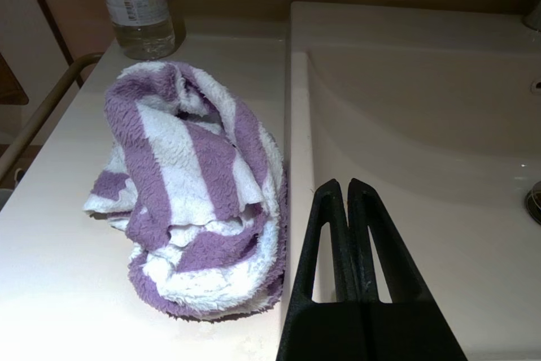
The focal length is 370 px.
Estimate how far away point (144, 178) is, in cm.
23.2
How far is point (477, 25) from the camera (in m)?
0.401
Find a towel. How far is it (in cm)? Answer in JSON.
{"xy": [189, 191], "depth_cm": 22.5}
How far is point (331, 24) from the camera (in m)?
0.371
